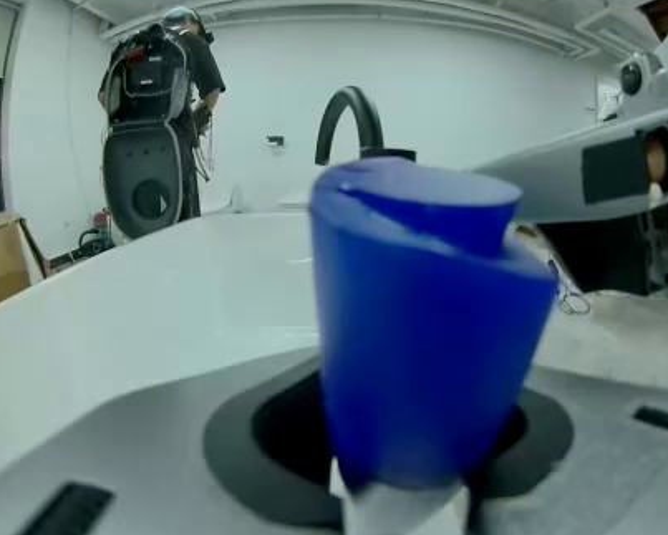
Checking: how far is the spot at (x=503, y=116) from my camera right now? Roughly 215.3 cm.
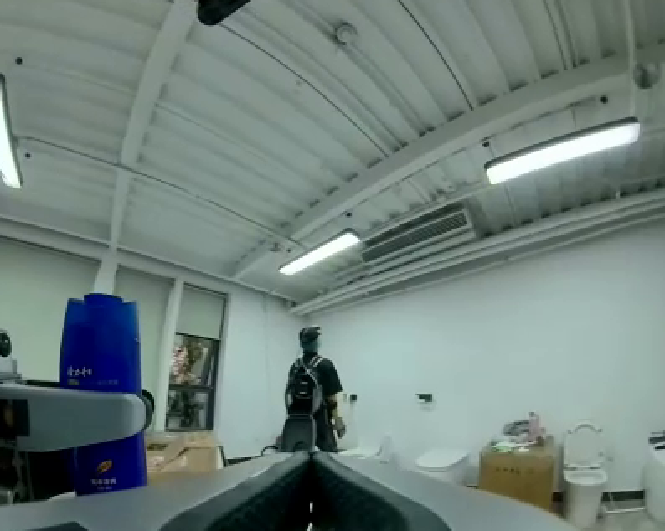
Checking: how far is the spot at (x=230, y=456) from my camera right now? Roughly 258.1 cm.
